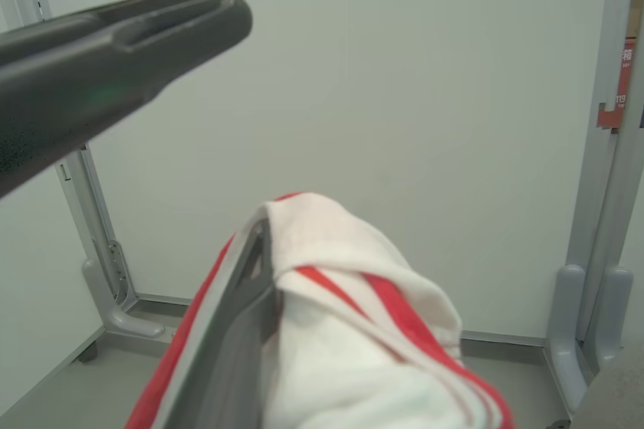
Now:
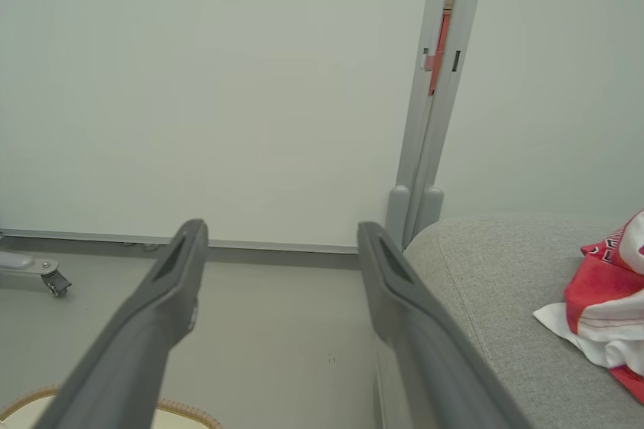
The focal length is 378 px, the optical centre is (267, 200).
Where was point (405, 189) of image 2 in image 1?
[579, 269]
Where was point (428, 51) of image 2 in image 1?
[606, 106]
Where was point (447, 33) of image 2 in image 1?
[629, 83]
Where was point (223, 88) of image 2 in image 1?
[352, 160]
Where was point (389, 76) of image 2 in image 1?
[554, 138]
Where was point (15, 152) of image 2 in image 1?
[153, 223]
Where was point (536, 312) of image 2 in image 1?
out of view
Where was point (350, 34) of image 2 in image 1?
[501, 95]
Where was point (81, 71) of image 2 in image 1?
[213, 150]
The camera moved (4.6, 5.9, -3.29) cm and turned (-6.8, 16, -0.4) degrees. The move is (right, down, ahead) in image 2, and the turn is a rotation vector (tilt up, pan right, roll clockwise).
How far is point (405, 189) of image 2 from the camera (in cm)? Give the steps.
Same point in image 1: (579, 269)
Lens distortion: too large to triangulate
Depth ≈ 75.8 cm
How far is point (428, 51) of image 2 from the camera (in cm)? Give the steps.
Same point in image 1: (606, 106)
Lens distortion: too large to triangulate
Depth ≈ 65.5 cm
